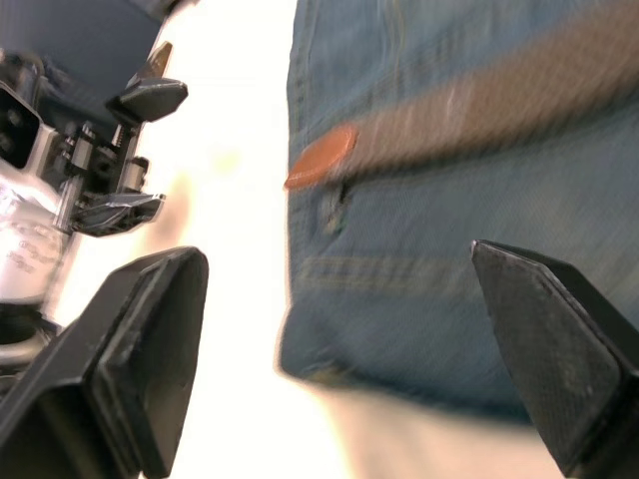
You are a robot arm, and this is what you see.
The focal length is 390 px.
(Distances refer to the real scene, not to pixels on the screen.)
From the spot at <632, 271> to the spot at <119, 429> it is twelve centimetres.
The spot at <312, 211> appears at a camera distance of twenty centimetres.
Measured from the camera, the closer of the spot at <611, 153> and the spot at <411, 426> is the spot at <611, 153>.
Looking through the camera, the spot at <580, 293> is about seven centimetres away.
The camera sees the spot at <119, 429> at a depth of six centimetres.
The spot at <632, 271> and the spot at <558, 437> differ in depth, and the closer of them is the spot at <558, 437>.
